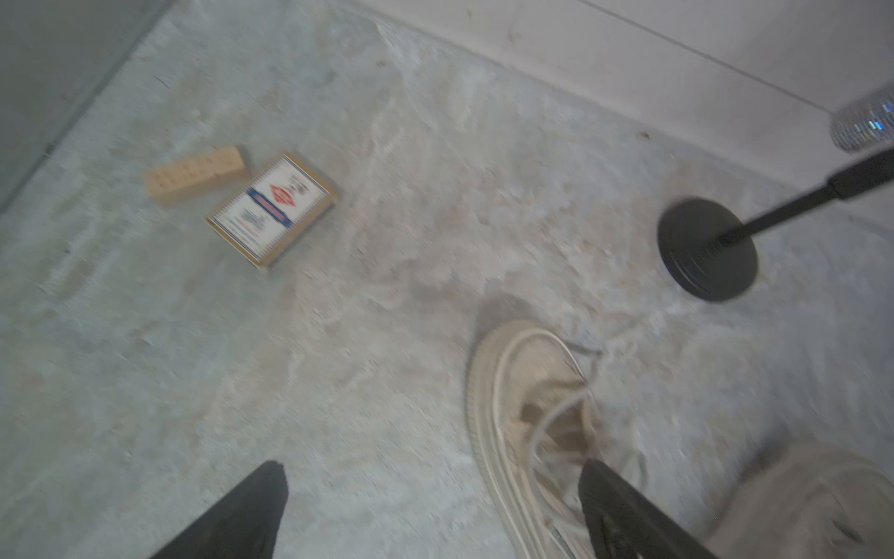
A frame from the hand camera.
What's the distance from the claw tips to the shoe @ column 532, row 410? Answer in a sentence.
The gap is 18 cm.
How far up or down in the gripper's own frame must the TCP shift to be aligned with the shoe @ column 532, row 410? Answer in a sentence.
You'd move 11 cm down.
